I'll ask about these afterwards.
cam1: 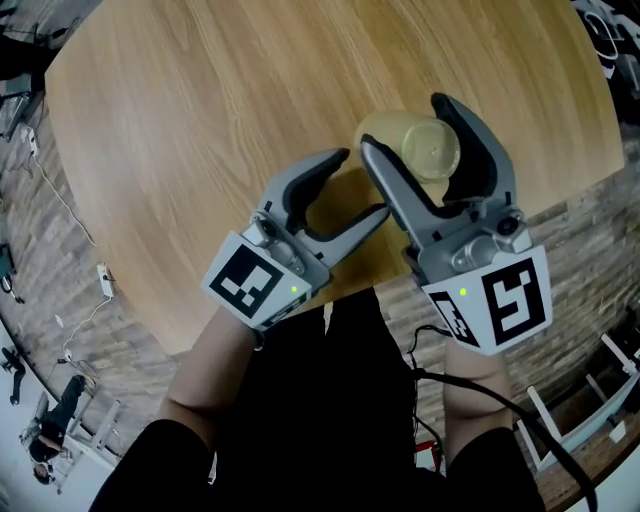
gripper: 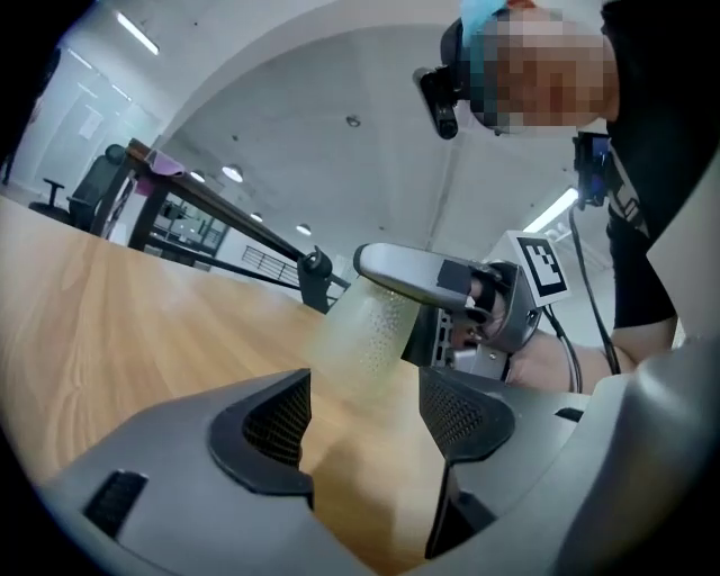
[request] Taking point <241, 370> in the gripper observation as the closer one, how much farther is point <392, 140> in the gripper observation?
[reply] 2.18 meters
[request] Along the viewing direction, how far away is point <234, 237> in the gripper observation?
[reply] 6.30 meters
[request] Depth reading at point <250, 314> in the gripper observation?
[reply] 0.36 meters
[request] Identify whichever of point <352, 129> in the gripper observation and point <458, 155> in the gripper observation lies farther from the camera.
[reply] Point <352, 129> in the gripper observation
